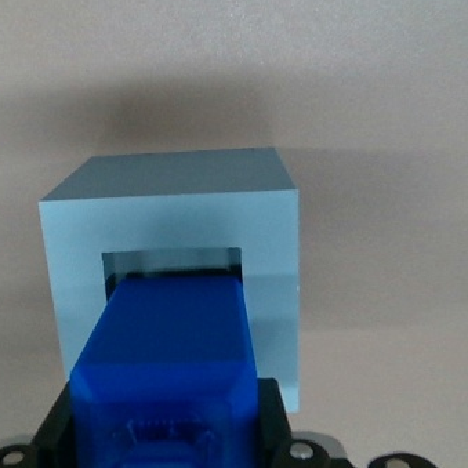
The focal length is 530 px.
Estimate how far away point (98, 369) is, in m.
0.13
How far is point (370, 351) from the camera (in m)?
0.29
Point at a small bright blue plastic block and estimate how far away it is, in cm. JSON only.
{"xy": [164, 377], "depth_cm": 12.7}
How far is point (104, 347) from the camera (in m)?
0.14
